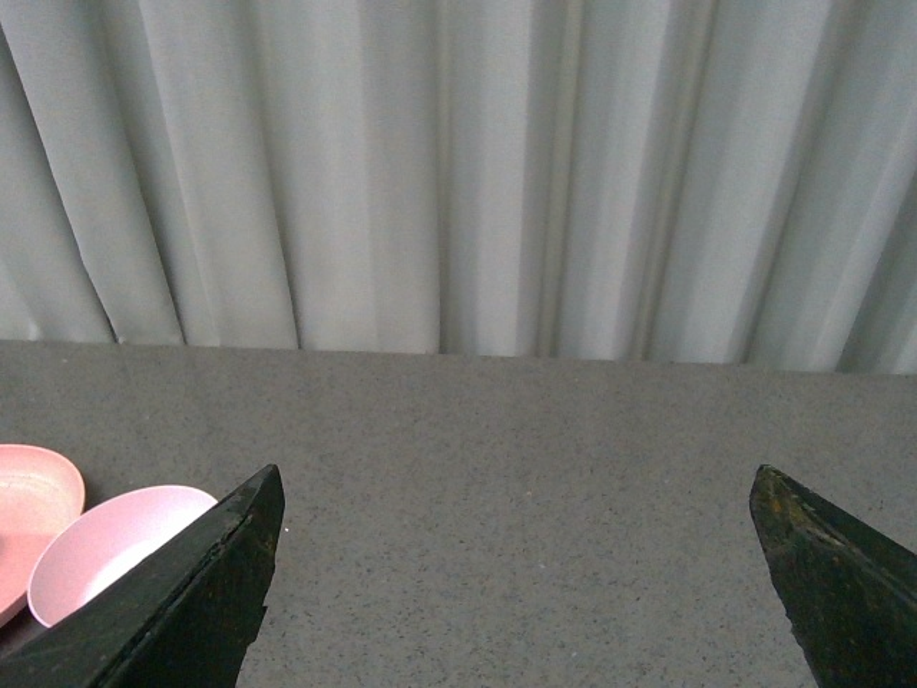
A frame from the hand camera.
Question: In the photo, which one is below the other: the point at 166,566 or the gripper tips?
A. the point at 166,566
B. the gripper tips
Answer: A

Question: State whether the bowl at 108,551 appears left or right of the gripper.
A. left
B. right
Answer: A

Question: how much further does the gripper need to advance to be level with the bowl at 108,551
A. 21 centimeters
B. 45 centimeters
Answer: A

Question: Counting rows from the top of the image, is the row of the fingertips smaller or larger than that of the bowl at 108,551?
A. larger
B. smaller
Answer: B

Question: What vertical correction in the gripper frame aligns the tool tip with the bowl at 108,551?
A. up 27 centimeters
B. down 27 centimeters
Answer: B

